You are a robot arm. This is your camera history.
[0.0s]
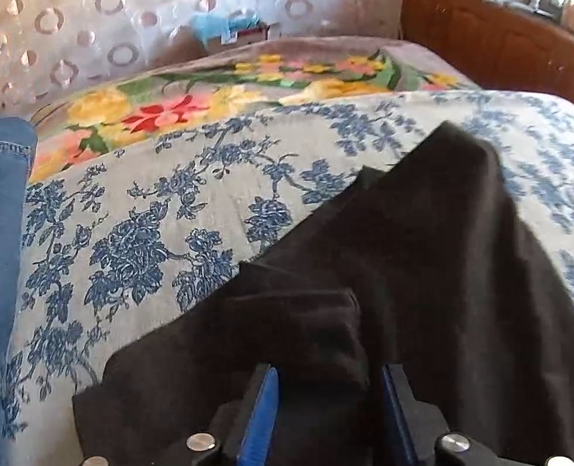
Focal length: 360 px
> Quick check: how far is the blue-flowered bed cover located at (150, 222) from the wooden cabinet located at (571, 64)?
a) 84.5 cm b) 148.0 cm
b) 148.0 cm
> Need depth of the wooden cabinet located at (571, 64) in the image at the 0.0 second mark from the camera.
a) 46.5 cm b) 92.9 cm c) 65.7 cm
b) 92.9 cm
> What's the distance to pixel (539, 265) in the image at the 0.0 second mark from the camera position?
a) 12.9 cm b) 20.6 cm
a) 12.9 cm
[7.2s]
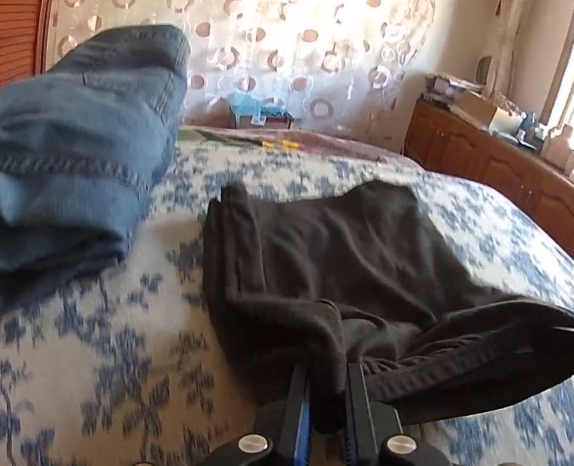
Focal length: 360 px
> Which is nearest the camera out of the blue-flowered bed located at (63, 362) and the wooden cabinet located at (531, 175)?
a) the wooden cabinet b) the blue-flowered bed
b) the blue-flowered bed
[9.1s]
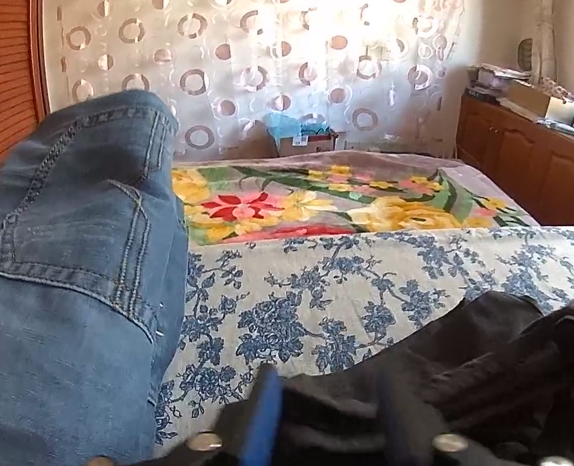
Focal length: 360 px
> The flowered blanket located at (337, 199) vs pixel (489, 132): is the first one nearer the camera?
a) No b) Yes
b) Yes
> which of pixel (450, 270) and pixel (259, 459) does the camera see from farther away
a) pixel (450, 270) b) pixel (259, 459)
a) pixel (450, 270)
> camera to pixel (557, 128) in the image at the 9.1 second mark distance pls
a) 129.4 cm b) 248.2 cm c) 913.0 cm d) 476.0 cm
a) 129.4 cm
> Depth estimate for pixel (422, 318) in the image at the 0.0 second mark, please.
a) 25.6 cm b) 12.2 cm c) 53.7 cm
b) 12.2 cm
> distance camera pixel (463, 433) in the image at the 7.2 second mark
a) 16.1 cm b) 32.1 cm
a) 16.1 cm
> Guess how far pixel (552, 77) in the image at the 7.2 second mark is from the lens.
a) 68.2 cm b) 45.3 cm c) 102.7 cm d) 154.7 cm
d) 154.7 cm
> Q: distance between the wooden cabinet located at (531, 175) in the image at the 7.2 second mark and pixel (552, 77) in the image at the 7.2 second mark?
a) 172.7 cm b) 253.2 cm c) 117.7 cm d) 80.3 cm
d) 80.3 cm
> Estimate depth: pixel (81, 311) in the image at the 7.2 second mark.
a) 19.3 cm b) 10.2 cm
a) 19.3 cm
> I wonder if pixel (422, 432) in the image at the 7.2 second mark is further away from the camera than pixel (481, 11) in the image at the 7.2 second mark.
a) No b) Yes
a) No
